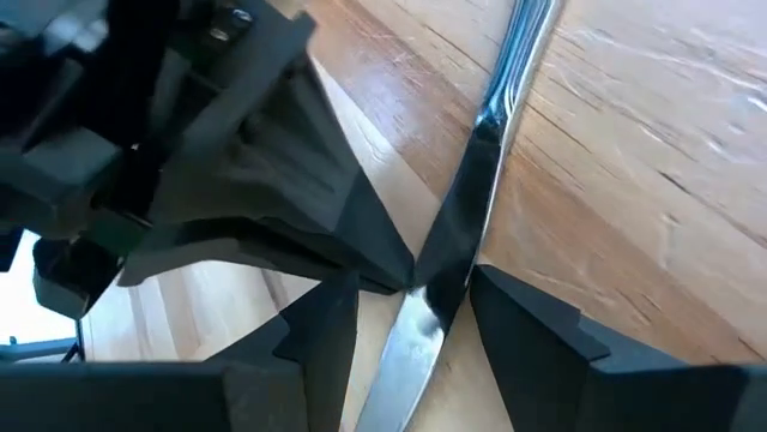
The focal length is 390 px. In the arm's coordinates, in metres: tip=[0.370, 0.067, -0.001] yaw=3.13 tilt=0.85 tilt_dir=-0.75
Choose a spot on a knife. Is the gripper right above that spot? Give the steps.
Knife: at (456, 240)
Going straight down, the gripper lands at: (441, 284)
Gap right in the image ≈ 0.005 m
Gap up in the image ≈ 0.013 m
Image right, in the arm's axes = (cos(yaw), sin(yaw)) = (cos(3.13), sin(3.13)) = (-1.000, 0.012)
Image up, in the arm's axes = (-sin(yaw), cos(yaw)) = (-0.012, -1.000)
Move = gap right · image right + gap up · image up = 0.005 · (-1.000, 0.012) + 0.013 · (-0.012, -1.000) = (-0.005, -0.013) m
New position = tip + move = (0.370, 0.067) + (-0.005, -0.013) = (0.365, 0.054) m
Length of the move = √((-0.005)² + (-0.013)²) = 0.014 m
Lined up (within 0.02 m)? 0.014 < 0.02, so yes
